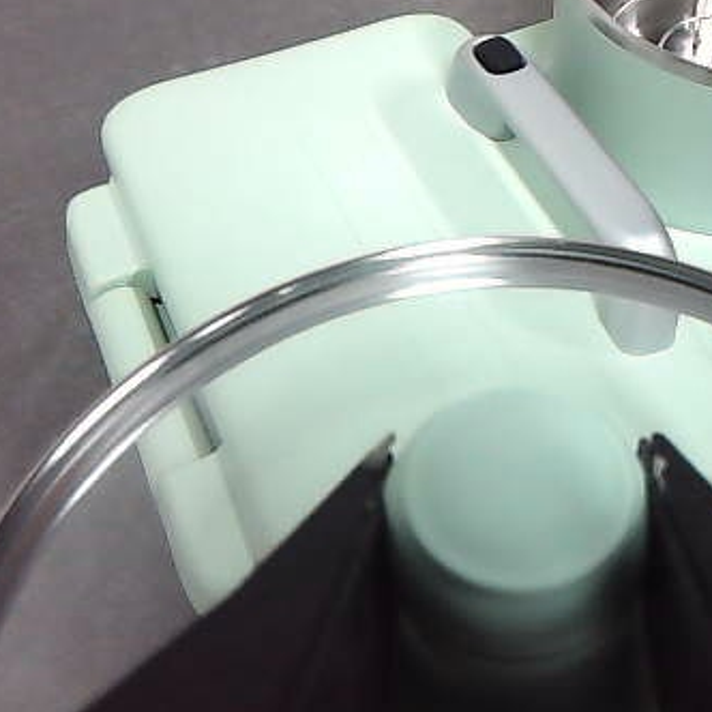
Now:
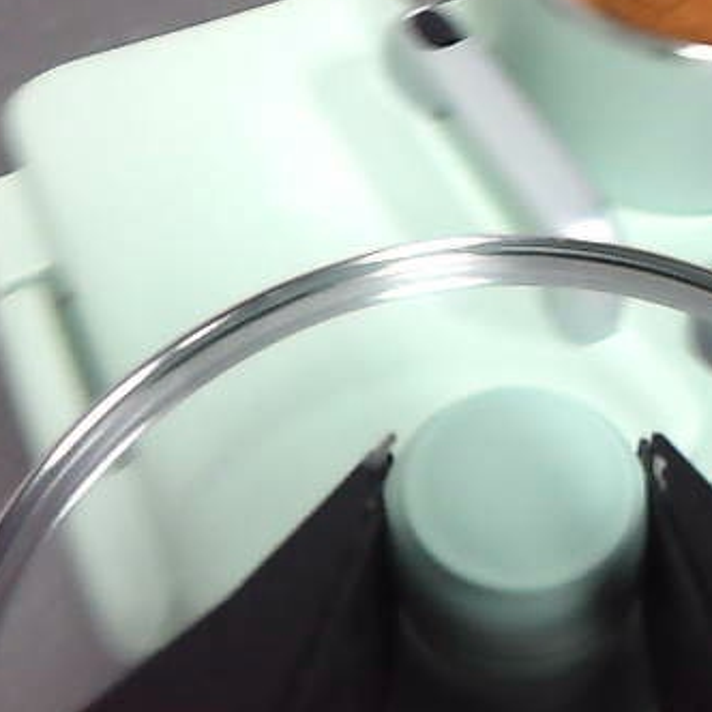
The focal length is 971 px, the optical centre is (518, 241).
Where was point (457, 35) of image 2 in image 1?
[517, 63]
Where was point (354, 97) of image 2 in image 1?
[422, 119]
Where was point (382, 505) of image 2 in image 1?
on the gripper
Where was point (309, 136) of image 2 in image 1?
[380, 154]
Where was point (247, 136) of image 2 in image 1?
[322, 153]
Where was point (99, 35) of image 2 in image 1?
[178, 62]
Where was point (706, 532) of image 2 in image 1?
on the gripper
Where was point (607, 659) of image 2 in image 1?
on the gripper
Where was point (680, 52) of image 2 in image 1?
out of view
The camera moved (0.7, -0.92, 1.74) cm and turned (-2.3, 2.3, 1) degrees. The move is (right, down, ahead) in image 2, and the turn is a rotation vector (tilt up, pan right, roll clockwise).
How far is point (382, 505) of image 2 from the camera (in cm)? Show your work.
Match in image 1: it moves with the camera, so can't triangulate
Depth ≈ 10.5 cm
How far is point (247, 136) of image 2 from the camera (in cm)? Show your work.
Match in image 1: (322, 153)
Lens distortion: small
Without the rotation = (322, 153) rotated by (2.3, -2.3, -1) degrees = (278, 116)
Shift in x = 278 - 247 = 31 px
Pixels from centre = 278 - 518 = -240 px
Depth = (focal length * move right - pixels from centre * move ahead) / shift = (971 * 0.7 - (-240) * 1.74) / 31 = (679.7 - (-417.6)) / 31 = 1097.3 / 31 = 35.4 cm
